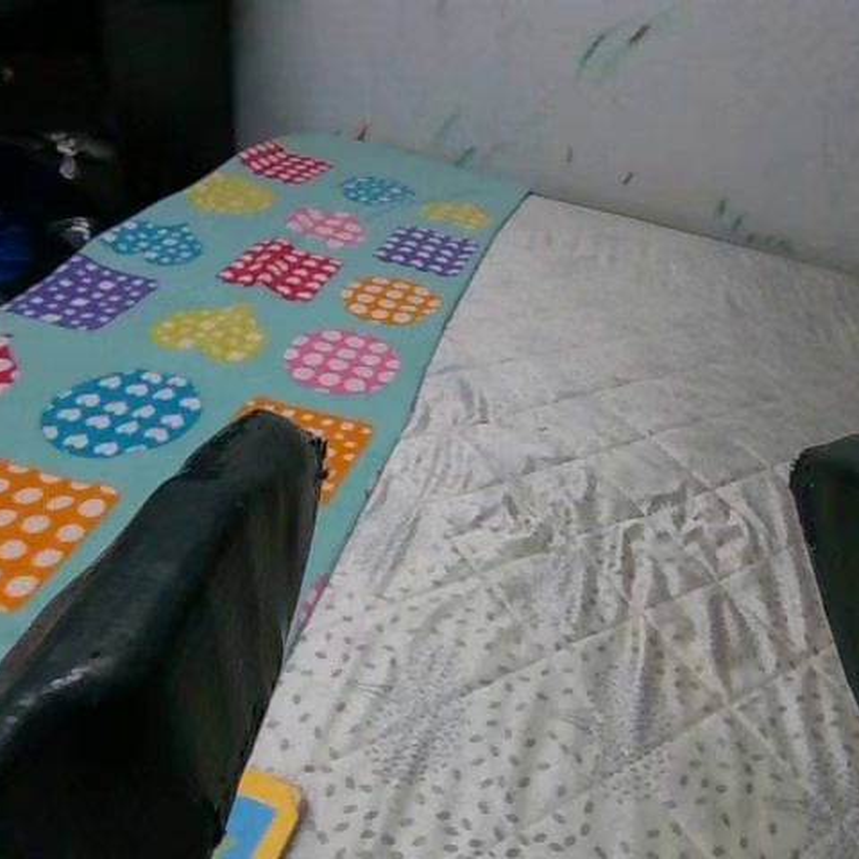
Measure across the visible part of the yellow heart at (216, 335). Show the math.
Actual size ≈ 11.2 cm
Endpoints: (157, 343), (262, 330)
Size in pixels = √((262 − 157)² + (343 − 330)²) = 106 px
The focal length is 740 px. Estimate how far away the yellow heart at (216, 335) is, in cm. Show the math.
Distance from the camera = focal length × actual size ÷ size in pixels = 740 × 11.2 ÷ 106 = 78.2 cm
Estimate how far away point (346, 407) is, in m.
0.769
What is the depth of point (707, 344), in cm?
103.4
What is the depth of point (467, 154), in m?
1.427
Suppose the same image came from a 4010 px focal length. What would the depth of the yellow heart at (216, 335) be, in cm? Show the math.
Distance from the camera = focal length × actual size ÷ size in pixels = 4010 × 11.2 ÷ 106 = 423.7 cm
